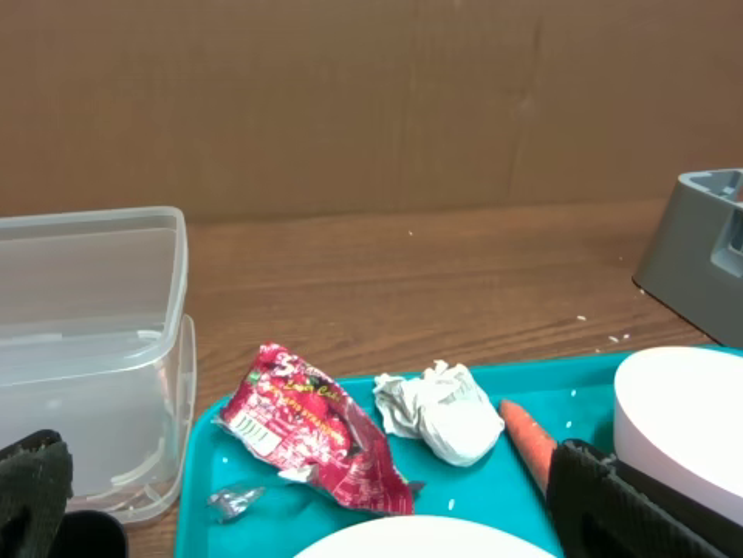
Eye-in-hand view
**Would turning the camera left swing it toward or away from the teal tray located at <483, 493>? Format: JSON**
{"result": "away from"}

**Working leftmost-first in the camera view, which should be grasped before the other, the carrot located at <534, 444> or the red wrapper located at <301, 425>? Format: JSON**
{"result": "the red wrapper"}

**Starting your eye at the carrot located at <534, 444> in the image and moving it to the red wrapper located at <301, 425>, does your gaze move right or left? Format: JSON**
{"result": "left"}

